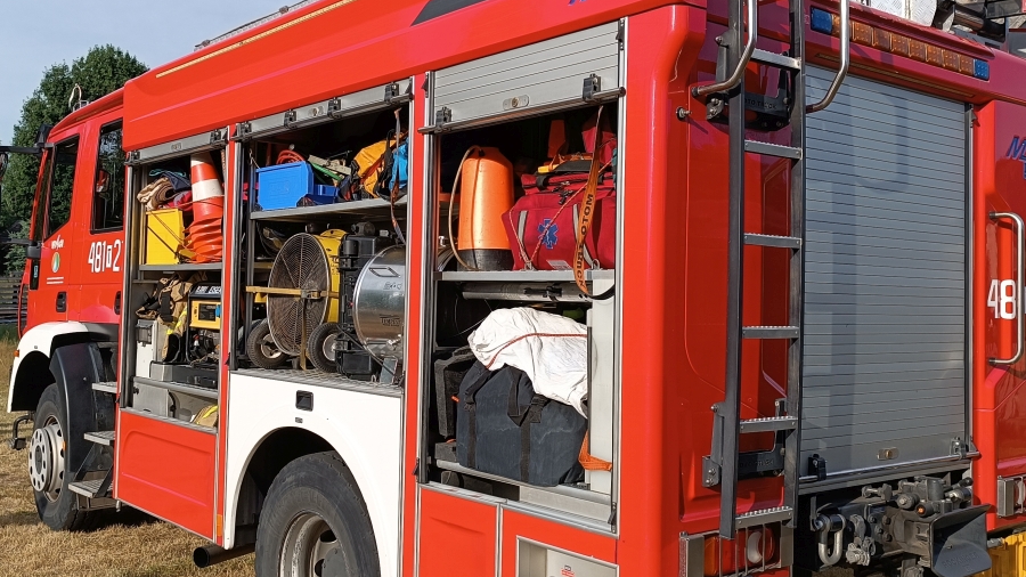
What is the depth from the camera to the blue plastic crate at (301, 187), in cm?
461.7
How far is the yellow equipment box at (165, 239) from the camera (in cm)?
562.1
